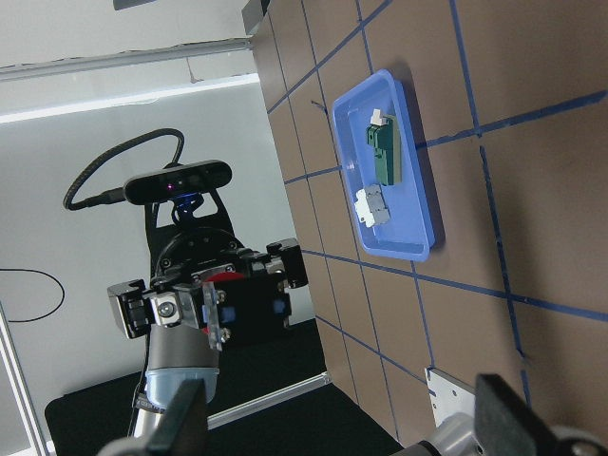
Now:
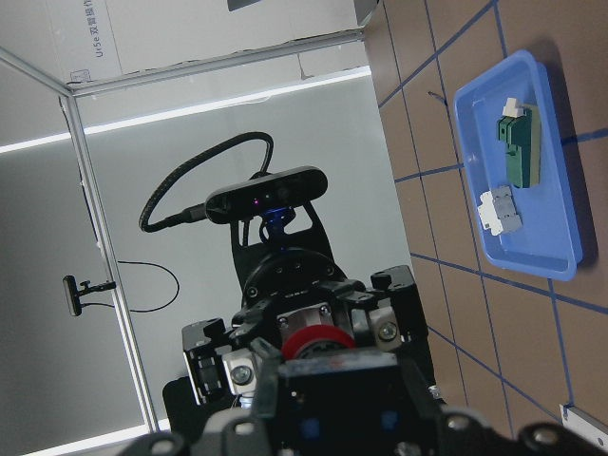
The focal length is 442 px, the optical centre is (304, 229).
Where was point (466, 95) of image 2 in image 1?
[342, 105]
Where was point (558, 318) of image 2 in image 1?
[419, 295]
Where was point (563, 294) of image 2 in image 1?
[423, 273]
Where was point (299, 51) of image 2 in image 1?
[188, 56]
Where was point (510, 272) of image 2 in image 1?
[383, 259]
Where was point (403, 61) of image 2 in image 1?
[288, 71]
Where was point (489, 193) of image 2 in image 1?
[363, 190]
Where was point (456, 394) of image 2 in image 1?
[344, 376]
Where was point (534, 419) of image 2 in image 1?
[406, 385]
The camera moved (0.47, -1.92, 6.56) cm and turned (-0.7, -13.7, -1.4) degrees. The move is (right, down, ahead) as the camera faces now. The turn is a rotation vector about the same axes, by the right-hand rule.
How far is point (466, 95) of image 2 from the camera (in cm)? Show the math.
Same point in image 1: (342, 105)
Lens distortion: small
With the camera's turn undone = (342, 105) rotated by (0.7, 13.7, 1.4) degrees = (457, 95)
Parallax in x = 457 - 466 = -9 px, too small to triangulate
Depth ≈ 78.6 cm
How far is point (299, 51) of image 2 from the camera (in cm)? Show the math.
Same point in image 1: (188, 56)
Lens distortion: small
With the camera's turn undone = (188, 56) rotated by (0.7, 13.7, 1.4) degrees = (300, 54)
Parallax in y = 54 - 51 = 3 px, too small to triangulate
Depth ≈ 135.9 cm
